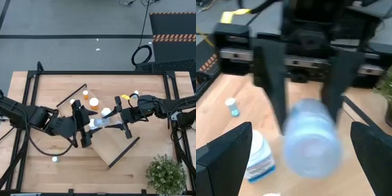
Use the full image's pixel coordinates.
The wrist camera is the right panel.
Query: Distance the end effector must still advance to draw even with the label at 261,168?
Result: About 99 millimetres, forward only.
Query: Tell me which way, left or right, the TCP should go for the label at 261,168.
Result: For the label at 261,168, it's left.
